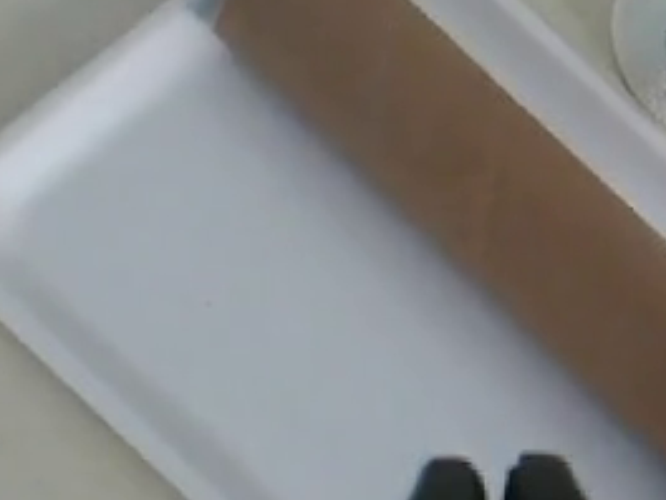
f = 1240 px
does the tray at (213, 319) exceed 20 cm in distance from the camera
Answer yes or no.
Yes.
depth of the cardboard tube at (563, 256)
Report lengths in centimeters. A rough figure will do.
Around 36 cm.
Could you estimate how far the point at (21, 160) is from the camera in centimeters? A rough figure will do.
Around 38 cm.
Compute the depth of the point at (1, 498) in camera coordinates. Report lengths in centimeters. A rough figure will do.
Around 35 cm.
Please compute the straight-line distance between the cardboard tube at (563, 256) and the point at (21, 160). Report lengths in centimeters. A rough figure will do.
Around 16 cm.
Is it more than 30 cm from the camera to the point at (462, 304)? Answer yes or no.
Yes.
